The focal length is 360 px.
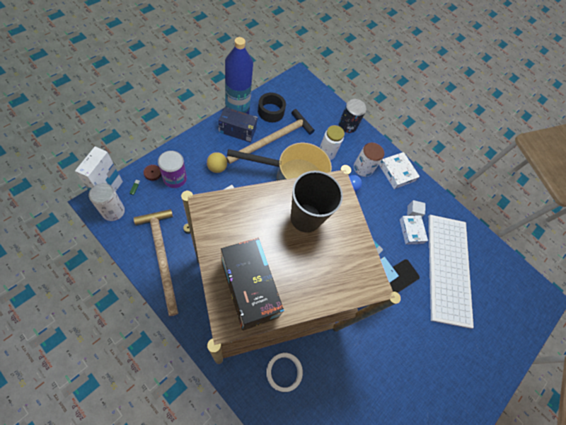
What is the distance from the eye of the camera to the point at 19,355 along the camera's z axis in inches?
62.40

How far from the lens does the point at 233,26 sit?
103.83 inches

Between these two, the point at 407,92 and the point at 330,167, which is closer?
the point at 330,167

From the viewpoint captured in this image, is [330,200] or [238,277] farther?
[330,200]

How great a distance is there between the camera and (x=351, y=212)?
2.456ft

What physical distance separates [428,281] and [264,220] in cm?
69.9

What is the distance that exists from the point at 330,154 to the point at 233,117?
35.5 cm

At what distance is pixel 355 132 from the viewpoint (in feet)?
4.51

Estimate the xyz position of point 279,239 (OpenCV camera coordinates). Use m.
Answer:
(-0.008, 0.053, 0.700)

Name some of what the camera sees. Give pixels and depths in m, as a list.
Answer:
- jar (332, 141): 1.202 m
- ball (216, 162): 1.162 m
- can (368, 159): 1.201 m

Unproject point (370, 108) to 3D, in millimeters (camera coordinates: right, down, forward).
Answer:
(599, -711, 2485)

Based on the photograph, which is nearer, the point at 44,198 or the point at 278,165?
the point at 278,165

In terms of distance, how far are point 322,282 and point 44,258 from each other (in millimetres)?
1659

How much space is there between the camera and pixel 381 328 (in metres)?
1.07

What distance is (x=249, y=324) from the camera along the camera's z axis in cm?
56.8

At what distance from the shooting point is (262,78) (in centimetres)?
246.6

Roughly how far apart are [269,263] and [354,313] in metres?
0.31

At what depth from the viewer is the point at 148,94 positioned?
7.463 feet
